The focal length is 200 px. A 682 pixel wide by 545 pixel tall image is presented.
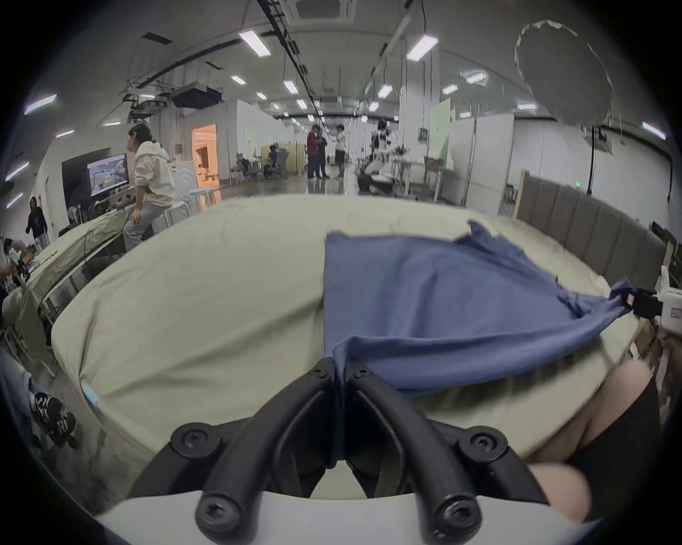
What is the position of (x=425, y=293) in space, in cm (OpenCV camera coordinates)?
(12.5, 2.9, 28.1)

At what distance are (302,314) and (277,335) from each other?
0.04 m

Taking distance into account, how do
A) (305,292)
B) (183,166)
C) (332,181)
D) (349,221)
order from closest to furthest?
(305,292) < (349,221) < (183,166) < (332,181)

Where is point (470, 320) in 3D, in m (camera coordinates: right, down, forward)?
(0.178, 0.065, 0.237)

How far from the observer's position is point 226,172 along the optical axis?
5.71 m

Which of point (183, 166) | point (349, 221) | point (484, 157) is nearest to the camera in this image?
point (349, 221)

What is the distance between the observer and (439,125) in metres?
3.04

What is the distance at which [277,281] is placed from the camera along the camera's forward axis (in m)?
0.32

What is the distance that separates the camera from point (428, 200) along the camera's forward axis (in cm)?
361.2

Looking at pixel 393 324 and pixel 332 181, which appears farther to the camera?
pixel 332 181

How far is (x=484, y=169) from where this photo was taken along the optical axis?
2.37m

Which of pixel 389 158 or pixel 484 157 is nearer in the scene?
pixel 484 157

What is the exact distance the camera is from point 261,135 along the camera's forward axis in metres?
6.26

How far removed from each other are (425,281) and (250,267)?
0.31 m

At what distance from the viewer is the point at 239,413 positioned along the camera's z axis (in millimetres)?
139

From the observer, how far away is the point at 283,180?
5.80 m

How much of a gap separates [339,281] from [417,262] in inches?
6.28

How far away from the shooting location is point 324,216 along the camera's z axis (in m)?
0.66

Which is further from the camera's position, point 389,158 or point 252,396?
point 389,158

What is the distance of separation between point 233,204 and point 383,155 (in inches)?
139.11

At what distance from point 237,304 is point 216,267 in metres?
0.14

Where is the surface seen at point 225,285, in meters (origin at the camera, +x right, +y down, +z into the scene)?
(-0.196, 0.020, 0.306)

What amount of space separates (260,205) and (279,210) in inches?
7.17
